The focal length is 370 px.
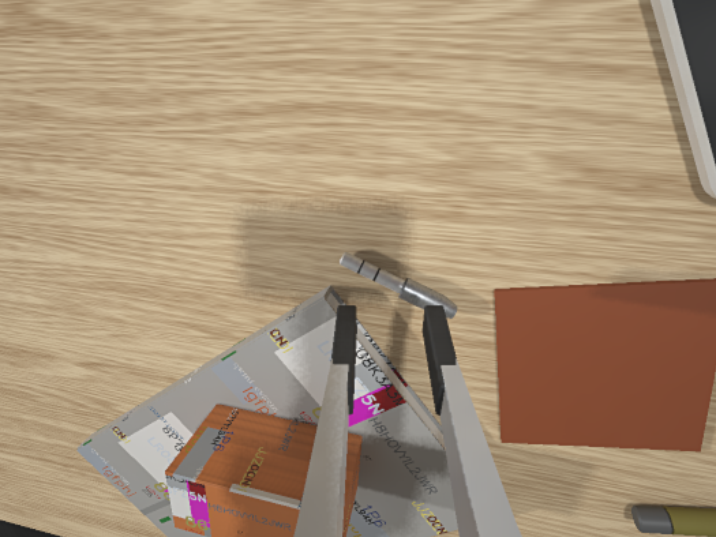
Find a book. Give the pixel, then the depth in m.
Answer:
(295, 393), 0.190 m

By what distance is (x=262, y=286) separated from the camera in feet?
0.603

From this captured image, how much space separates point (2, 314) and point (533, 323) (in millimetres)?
301

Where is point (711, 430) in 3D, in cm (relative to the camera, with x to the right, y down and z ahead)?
(15.5, 7.0, 16.3)

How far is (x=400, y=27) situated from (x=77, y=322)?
233mm

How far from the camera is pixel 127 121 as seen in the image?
0.164 m

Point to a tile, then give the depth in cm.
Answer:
(610, 363), 15.8 cm

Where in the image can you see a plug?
(398, 284)

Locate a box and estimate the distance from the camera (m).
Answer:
(250, 479), 0.168 m

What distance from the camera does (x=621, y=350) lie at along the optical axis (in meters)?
0.154

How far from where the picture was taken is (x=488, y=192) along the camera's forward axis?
0.142 meters

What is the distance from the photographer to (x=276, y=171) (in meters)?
0.158

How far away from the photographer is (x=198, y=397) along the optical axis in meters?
0.207

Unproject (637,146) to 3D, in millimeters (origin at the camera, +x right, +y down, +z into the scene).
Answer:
(98, -43, 125)

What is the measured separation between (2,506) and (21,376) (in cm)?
16.7

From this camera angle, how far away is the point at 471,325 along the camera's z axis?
16.7 cm

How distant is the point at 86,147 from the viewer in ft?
0.570

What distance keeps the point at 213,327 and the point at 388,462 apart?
4.52 inches
